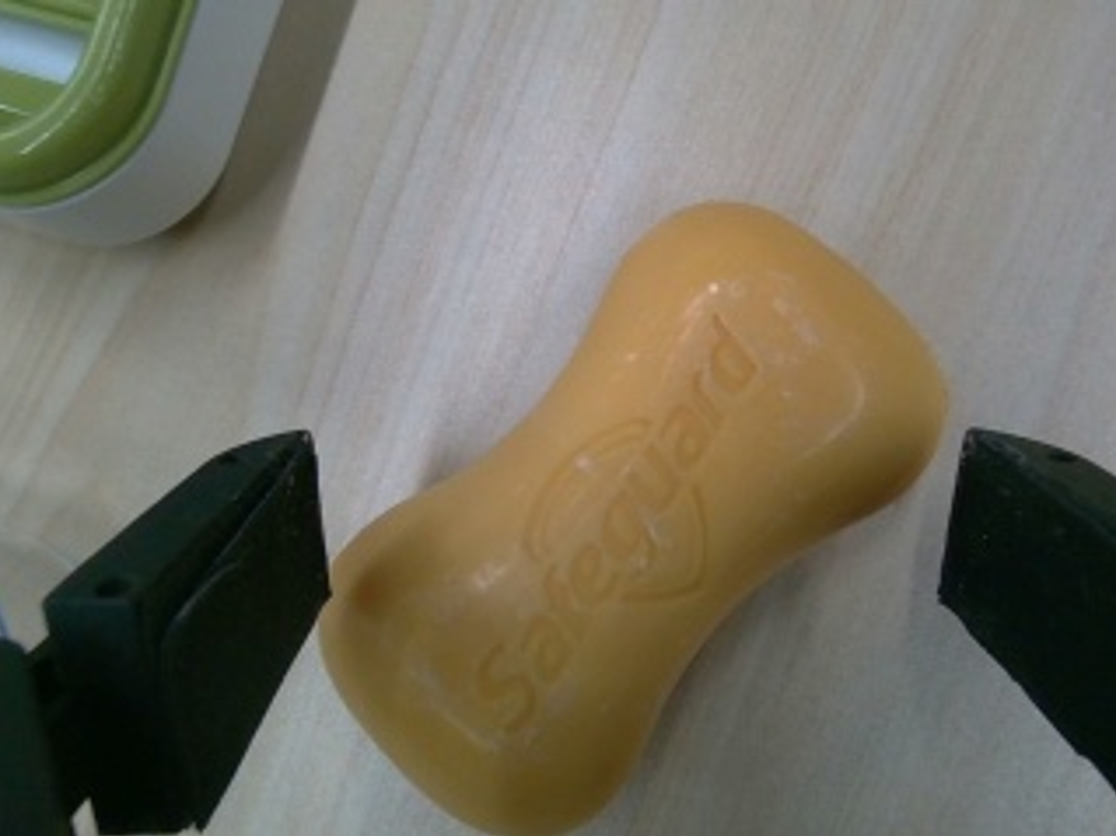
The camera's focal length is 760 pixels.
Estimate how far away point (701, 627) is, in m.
0.100
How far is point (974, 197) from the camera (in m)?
0.124
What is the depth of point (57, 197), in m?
0.107
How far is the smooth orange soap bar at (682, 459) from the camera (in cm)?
10.2
